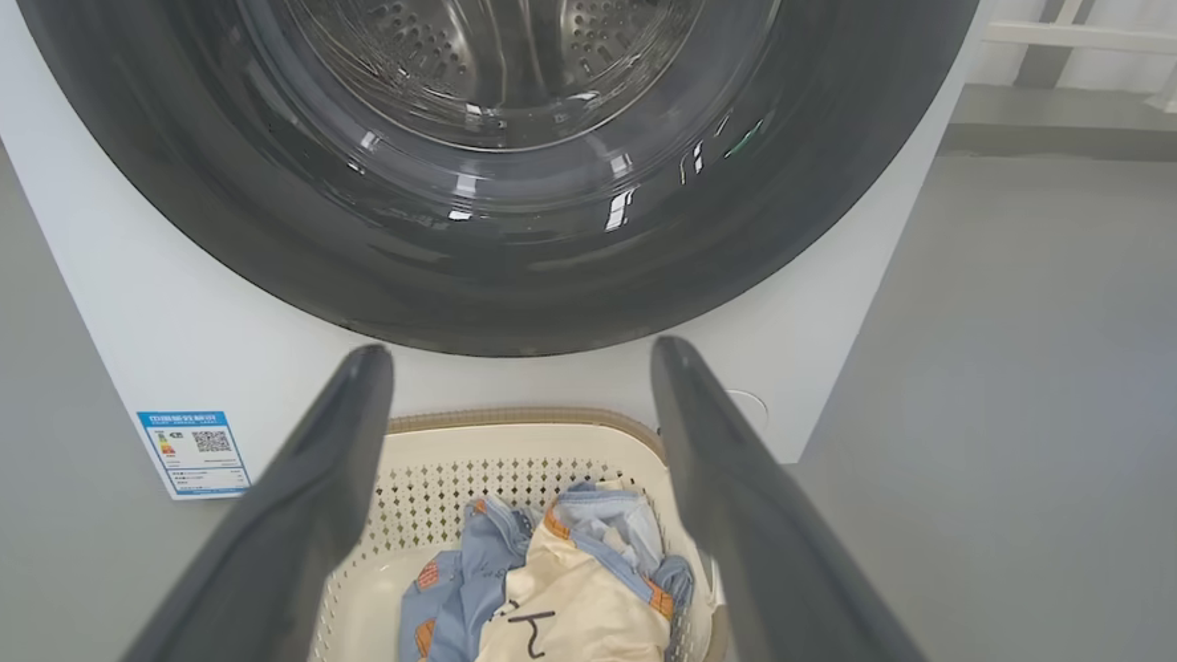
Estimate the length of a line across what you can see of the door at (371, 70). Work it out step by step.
Physical size ≈ 45.2 cm
Edges: (51, 70), (946, 70)
Size in the image = 946 - 51 = 895 px
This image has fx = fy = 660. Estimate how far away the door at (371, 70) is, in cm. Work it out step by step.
Depth = focal length · physical size / size in the image = 660 · 45.2 / 895 = 33.3 cm
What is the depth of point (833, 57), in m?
0.35
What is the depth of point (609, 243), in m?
0.42
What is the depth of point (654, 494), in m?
0.49
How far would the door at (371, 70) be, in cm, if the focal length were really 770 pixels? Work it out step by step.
Depth = focal length · physical size / size in the image = 770 · 45.2 / 895 = 38.9 cm
